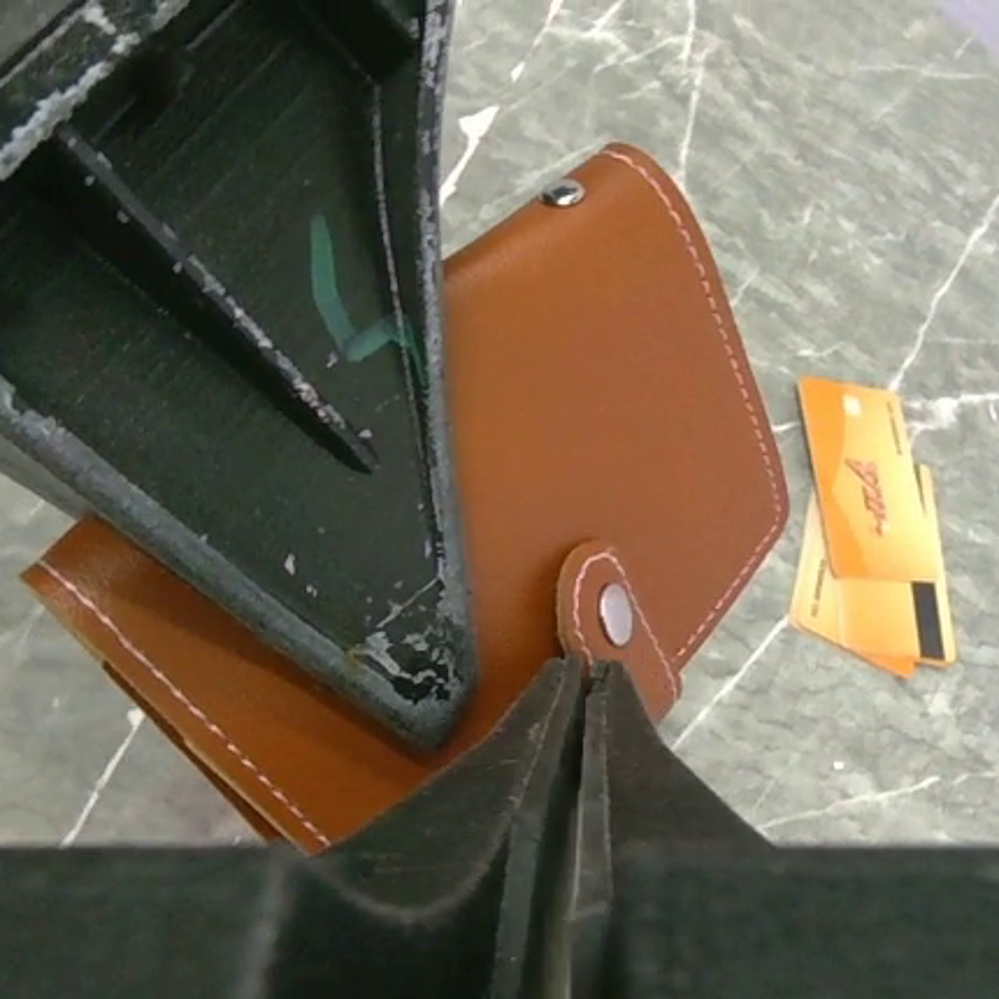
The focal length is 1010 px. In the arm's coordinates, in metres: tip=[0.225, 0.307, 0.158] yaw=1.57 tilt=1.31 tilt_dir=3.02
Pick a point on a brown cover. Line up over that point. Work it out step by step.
Brown cover: at (614, 447)
Going straight down, the gripper lands at: (366, 821)
Error right in the picture ≈ -0.001 m
Error up in the picture ≈ 0.032 m
Picture right, in the arm's axes = (cos(yaw), sin(yaw)) = (cos(1.57), sin(1.57)) = (0.001, 1.000)
Picture up, in the arm's axes = (-sin(yaw), cos(yaw)) = (-1.000, 0.001)
Move = error right × picture right + error up × picture up = -0.001 × (0.001, 1.000) + 0.032 × (-1.000, 0.001) = (-0.032, -0.001) m
Goal = tip + move = (0.225, 0.307) + (-0.032, -0.001) = (0.193, 0.306) m
Length of the move = √((-0.032)² + (-0.001)²) = 0.032 m
Lined up to begin with (within 0.02 m)? 0.032 ≥ 0.02, so no
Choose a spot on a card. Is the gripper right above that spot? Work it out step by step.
Card: at (881, 535)
Going straight down, the gripper lands at: (366, 821)
Error right in the picture ≈ 0.190 m
Error up in the picture ≈ 0.124 m
Picture right, in the arm's axes = (cos(yaw), sin(yaw)) = (cos(1.57), sin(1.57)) = (0.001, 1.000)
Picture up, in the arm's axes = (-sin(yaw), cos(yaw)) = (-1.000, 0.001)
Move = error right × picture right + error up × picture up = 0.190 × (0.001, 1.000) + 0.124 × (-1.000, 0.001) = (-0.124, 0.190) m
Goal = tip + move = (0.225, 0.307) + (-0.124, 0.190) = (0.101, 0.497) m
Length of the move = √((-0.124)² + 0.190²) = 0.227 m
Lined up (within 0.02 m)? 0.227 ≥ 0.02, so no
